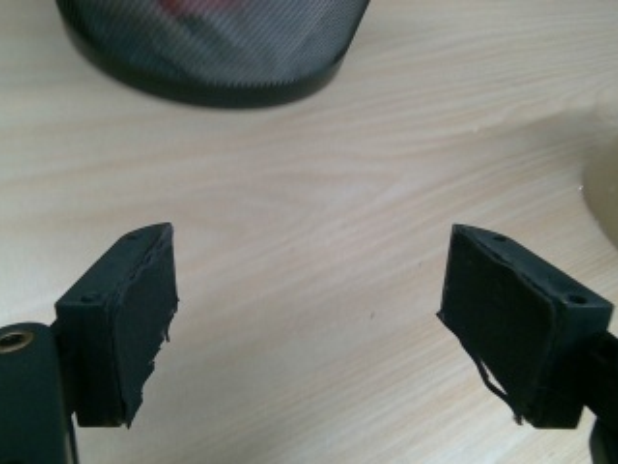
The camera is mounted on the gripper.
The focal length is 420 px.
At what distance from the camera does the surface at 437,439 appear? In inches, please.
6.2 inches
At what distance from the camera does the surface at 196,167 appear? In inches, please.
8.1 inches
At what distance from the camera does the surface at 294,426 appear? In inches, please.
5.8 inches
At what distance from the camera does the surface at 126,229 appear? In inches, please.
6.9 inches
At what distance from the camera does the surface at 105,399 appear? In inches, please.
2.6 inches
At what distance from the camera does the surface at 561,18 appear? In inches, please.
18.2 inches
